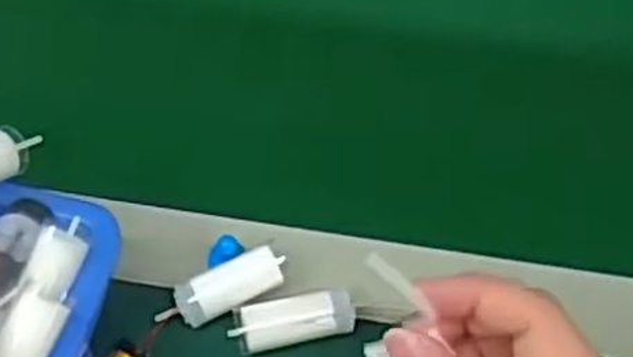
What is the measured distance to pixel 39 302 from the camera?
0.357 metres

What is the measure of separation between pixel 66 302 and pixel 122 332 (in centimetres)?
7.0

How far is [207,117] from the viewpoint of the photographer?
2.026 ft

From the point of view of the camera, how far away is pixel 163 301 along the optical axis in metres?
0.439

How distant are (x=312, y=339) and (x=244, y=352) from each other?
0.030 metres

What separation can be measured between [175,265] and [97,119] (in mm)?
183

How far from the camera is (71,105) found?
23.10 inches

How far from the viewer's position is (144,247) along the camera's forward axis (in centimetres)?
44.6

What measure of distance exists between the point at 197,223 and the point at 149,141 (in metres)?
0.172

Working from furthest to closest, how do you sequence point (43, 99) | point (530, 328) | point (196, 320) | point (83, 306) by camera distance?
1. point (43, 99)
2. point (196, 320)
3. point (83, 306)
4. point (530, 328)

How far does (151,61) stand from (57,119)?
2.69 inches

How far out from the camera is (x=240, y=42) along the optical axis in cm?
60.7

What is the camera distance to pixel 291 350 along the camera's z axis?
426 mm

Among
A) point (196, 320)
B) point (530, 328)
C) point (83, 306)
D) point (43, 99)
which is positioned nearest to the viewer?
point (530, 328)

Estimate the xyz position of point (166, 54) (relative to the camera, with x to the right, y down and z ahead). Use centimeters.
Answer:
(-9.3, -7.7, 59.5)

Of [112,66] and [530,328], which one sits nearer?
[530,328]

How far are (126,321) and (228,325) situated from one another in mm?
47

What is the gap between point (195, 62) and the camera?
602 mm

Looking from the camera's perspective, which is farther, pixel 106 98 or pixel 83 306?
pixel 106 98

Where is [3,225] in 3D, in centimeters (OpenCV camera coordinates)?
(-12.5, 1.9, 37.9)

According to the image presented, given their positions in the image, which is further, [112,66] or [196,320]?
[112,66]

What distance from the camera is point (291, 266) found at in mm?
443

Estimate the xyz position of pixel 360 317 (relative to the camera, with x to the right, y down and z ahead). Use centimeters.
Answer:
(1.9, 6.1, 43.1)
